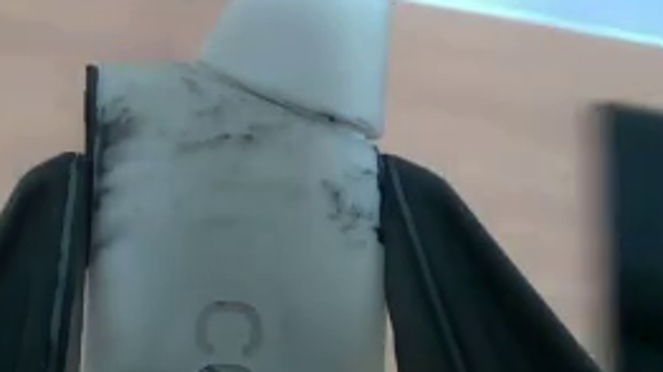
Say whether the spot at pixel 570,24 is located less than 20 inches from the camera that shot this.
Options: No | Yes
No
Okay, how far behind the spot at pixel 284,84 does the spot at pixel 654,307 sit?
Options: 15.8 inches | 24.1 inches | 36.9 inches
15.8 inches
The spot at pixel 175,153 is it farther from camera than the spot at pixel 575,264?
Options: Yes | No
No
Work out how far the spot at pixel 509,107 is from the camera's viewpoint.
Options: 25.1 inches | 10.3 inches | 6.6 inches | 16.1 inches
25.1 inches
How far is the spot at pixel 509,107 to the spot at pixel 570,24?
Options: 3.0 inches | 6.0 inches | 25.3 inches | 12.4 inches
3.0 inches
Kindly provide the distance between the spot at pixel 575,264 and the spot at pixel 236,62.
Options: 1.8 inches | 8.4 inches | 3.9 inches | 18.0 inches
18.0 inches
